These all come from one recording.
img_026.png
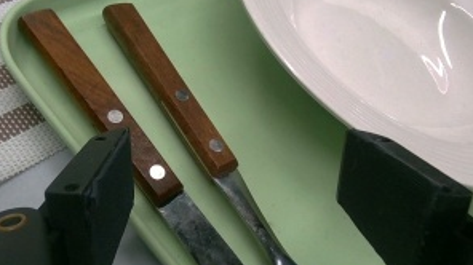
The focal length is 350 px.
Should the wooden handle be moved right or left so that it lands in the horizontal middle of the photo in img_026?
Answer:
right
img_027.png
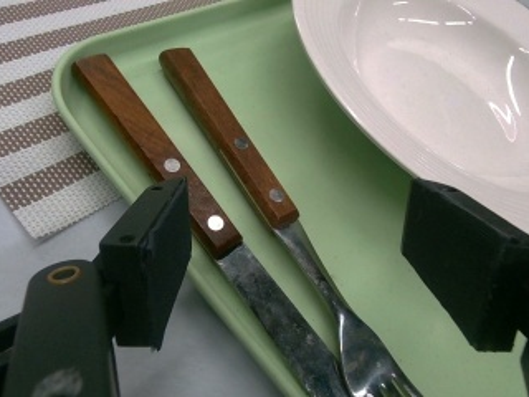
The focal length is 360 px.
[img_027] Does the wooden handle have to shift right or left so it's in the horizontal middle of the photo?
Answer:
right
